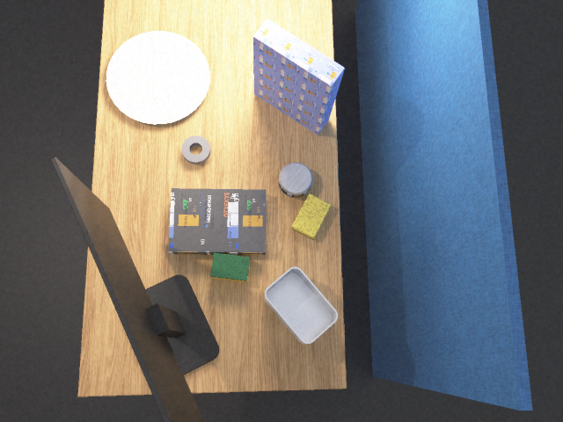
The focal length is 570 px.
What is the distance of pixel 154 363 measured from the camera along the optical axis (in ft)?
3.078

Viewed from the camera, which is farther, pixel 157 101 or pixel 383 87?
pixel 383 87

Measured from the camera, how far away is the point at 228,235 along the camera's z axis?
4.538ft

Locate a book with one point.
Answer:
(217,221)

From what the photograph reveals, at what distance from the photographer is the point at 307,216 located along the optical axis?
55.60 inches

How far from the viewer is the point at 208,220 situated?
4.560 feet

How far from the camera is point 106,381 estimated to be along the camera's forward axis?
132.8 centimetres

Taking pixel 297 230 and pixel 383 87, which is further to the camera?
pixel 383 87

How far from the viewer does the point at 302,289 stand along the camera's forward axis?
139.1cm

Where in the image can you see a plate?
(157, 77)

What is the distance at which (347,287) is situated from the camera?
6.985 ft

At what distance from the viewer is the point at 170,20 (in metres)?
1.551

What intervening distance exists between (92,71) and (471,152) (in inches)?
66.49

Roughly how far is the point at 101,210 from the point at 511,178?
5.576 ft

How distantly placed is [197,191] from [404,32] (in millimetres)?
739

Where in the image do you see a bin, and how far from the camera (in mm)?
[300, 305], 1382 mm

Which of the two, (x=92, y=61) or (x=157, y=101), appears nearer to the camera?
(x=157, y=101)

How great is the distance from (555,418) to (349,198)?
110.6 centimetres

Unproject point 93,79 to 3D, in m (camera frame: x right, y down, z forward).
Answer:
(-0.737, -0.517, 2.283)

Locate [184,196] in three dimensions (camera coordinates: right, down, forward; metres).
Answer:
(-0.236, -0.035, 1.401)
